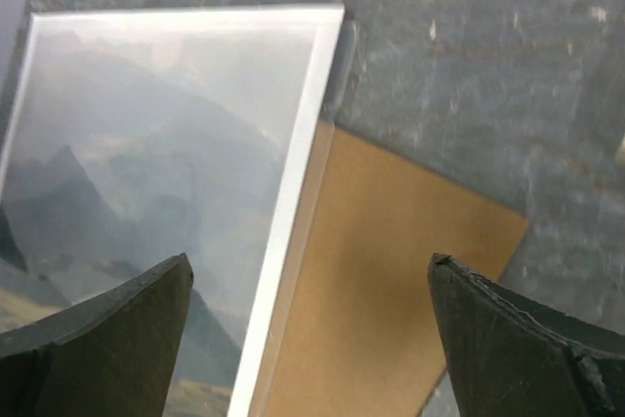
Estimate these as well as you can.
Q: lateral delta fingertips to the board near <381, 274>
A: 3.0 cm right
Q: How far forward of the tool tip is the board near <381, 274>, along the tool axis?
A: ~1.4 cm
